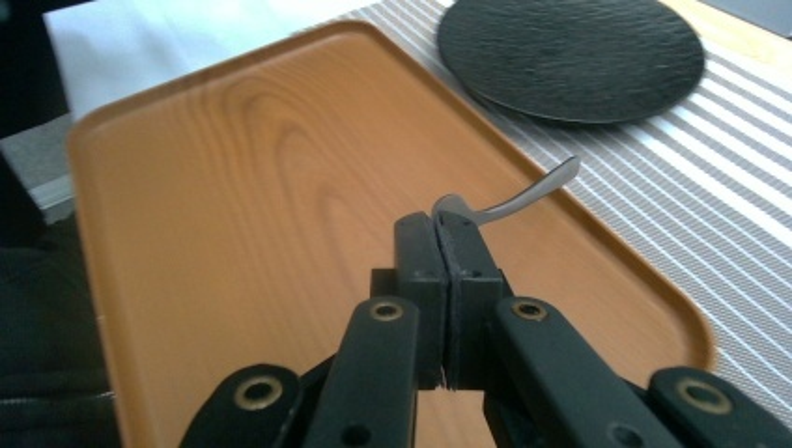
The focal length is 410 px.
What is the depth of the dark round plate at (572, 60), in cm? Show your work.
Physical span ≈ 19.9 cm
Edges: (443, 61), (703, 61)
Apparent span = 703 - 443 = 260 px
Depth = focal length · physical span / apparent span = 410 · 19.9 / 260 = 31.4 cm
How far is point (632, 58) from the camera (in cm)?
32.5
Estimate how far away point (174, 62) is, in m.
0.37
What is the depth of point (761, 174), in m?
0.27
